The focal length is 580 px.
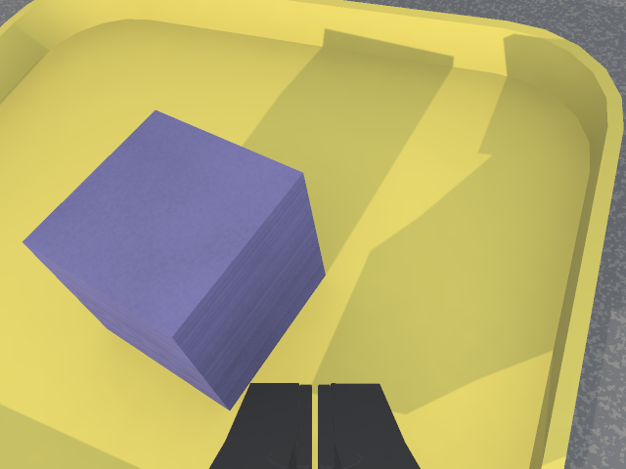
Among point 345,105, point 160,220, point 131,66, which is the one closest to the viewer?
point 160,220

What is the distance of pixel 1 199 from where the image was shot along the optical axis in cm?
16.9

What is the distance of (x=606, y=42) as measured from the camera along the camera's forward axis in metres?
0.18

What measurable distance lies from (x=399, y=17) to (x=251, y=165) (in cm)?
8.4

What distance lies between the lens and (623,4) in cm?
18.6

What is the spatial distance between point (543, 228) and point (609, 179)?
0.02m

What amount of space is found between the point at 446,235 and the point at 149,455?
3.31 inches

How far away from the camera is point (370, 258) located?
5.60 inches

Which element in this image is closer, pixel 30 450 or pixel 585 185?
pixel 30 450

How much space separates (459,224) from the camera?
0.474ft

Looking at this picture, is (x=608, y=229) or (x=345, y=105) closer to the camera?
(x=608, y=229)

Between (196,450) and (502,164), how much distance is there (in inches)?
4.03

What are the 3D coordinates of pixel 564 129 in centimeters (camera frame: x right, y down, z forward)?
(6.7, -2.8, 15.7)

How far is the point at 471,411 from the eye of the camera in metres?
0.12

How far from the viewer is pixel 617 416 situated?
0.12 meters

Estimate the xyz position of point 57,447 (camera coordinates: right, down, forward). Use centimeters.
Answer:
(-5.5, 4.6, 12.6)

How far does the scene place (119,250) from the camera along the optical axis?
0.344 ft
